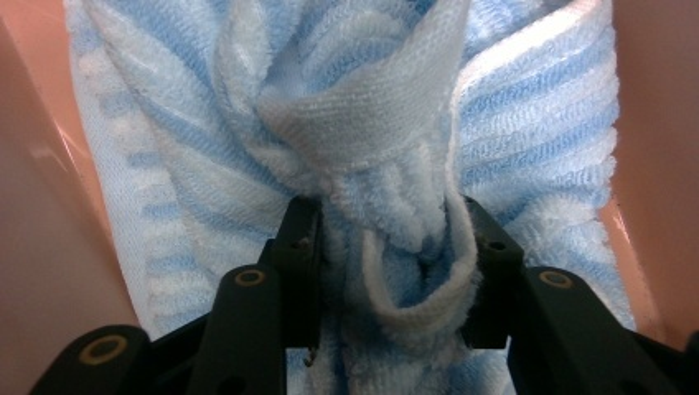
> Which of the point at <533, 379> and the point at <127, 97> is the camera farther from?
The point at <127, 97>
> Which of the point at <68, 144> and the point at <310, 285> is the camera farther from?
The point at <68, 144>
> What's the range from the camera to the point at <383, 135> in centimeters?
7.5 cm
